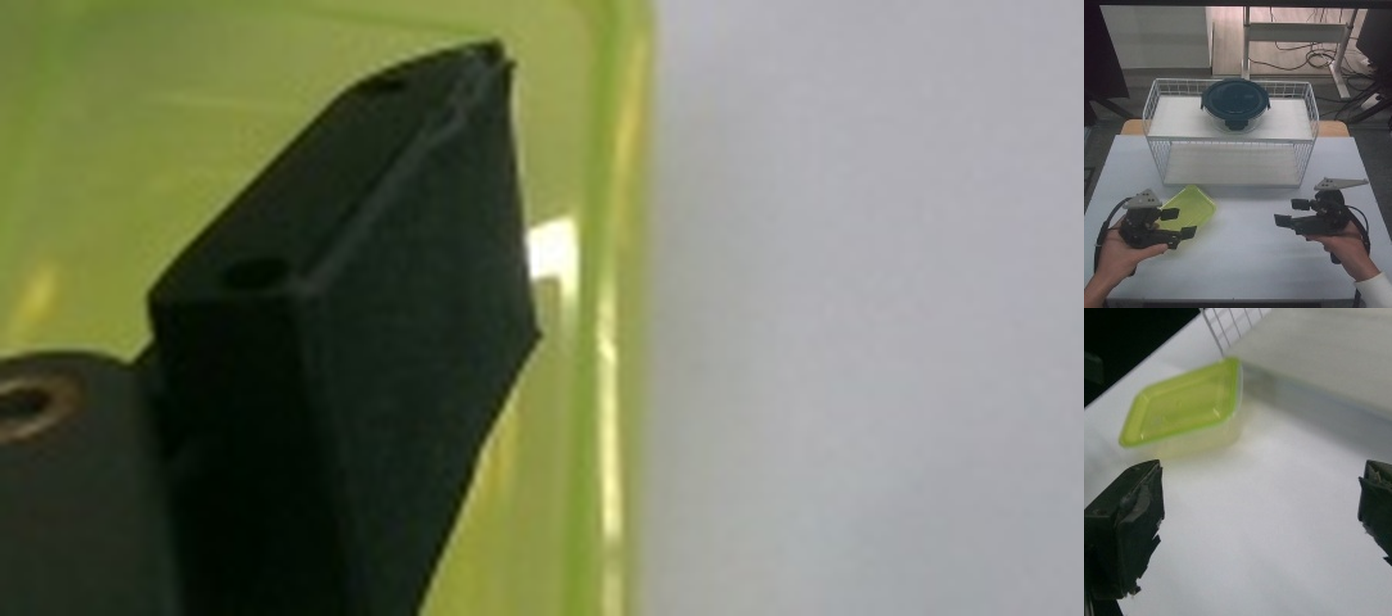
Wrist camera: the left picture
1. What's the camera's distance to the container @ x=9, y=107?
254 millimeters.
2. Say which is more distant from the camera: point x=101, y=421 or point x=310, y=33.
Point x=310, y=33.
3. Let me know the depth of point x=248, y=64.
262 millimeters.
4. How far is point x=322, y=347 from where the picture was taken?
81 millimeters.
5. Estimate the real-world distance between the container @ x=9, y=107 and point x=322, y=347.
194 millimeters.
